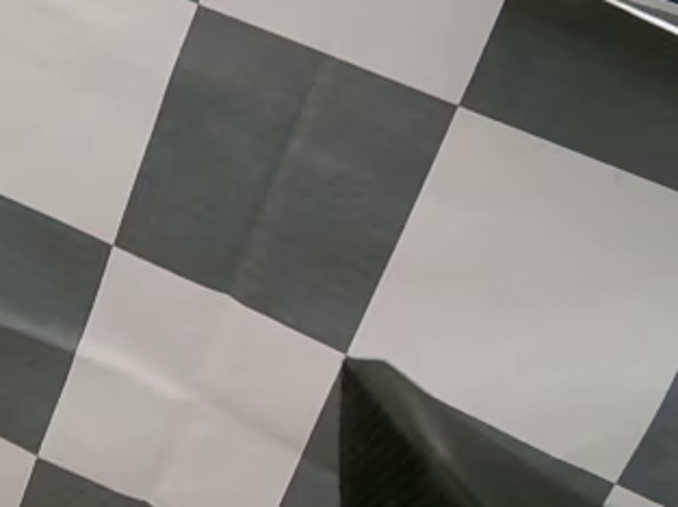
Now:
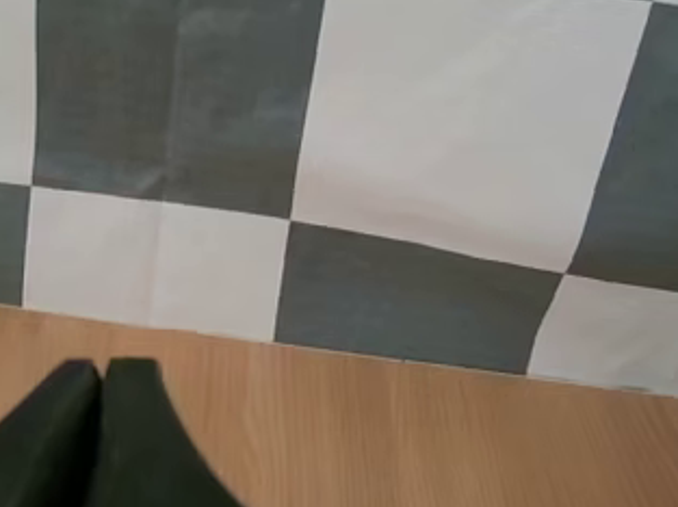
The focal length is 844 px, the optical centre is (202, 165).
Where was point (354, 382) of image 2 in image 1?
out of view
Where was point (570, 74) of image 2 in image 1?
out of view
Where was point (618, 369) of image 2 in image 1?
out of view
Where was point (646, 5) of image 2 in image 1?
out of view
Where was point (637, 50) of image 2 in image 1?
out of view
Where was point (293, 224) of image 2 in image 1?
out of view
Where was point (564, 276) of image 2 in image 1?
out of view
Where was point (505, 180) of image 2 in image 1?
out of view
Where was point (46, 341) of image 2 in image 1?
out of view
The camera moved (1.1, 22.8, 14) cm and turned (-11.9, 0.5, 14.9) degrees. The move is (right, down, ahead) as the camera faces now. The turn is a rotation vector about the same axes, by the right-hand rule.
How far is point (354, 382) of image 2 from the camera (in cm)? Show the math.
Match in image 1: out of view, so can't triangulate
Estimated depth ≈ 49.8 cm
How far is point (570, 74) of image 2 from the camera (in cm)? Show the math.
Match in image 1: out of view, so can't triangulate
Estimated depth ≈ 42.8 cm
